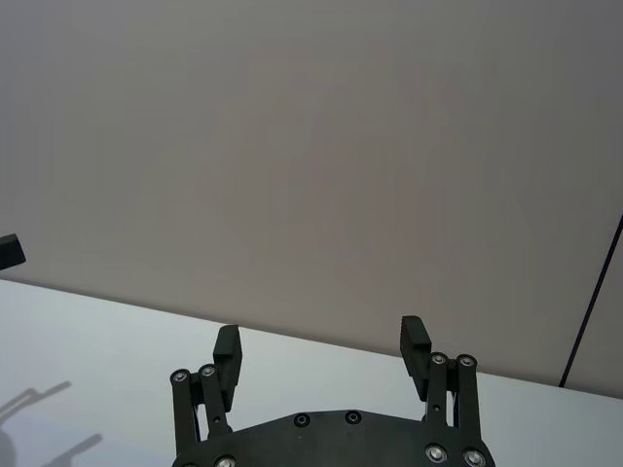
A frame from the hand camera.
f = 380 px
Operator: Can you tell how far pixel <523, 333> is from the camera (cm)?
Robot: 43.2cm.
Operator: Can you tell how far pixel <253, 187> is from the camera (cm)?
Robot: 43.4cm.
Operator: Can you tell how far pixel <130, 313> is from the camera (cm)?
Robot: 50.2cm.
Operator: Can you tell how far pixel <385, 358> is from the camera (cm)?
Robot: 44.8cm.
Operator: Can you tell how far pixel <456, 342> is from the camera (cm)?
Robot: 45.2cm.
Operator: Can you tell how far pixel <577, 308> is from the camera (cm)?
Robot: 41.0cm.
